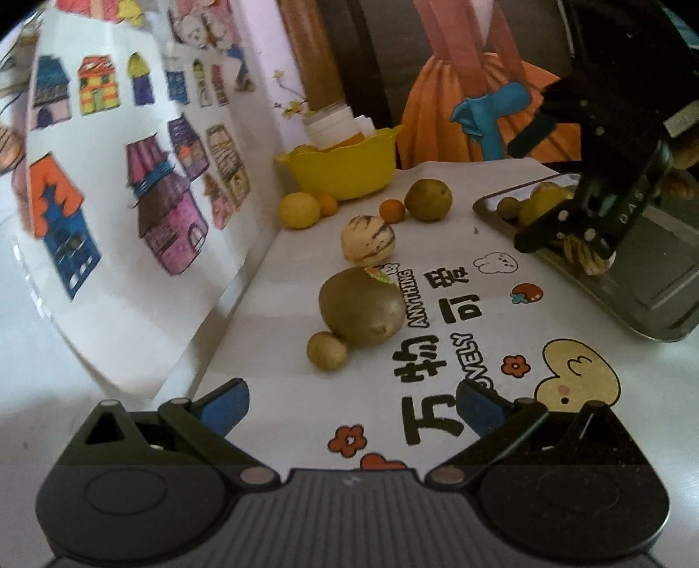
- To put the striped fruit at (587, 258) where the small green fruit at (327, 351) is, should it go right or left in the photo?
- left
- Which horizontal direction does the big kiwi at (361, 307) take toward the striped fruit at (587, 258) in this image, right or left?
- right
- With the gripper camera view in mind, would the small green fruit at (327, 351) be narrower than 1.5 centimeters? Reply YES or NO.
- NO
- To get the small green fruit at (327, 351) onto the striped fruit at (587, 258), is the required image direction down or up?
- up
